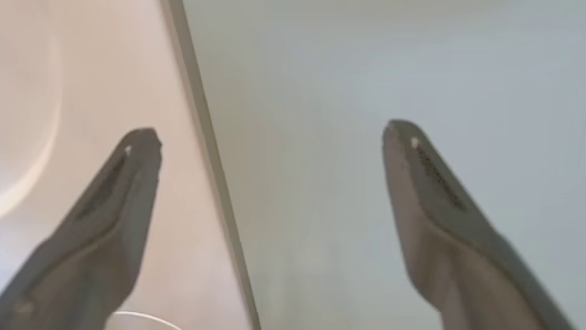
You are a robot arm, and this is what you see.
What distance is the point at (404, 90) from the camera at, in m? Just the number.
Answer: 0.305
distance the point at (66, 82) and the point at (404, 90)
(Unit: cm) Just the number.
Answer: 20.2
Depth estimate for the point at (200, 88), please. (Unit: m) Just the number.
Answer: 0.324
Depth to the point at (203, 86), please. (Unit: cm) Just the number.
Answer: 31.5
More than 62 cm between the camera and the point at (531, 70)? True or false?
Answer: False
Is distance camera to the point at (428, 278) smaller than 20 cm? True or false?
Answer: True
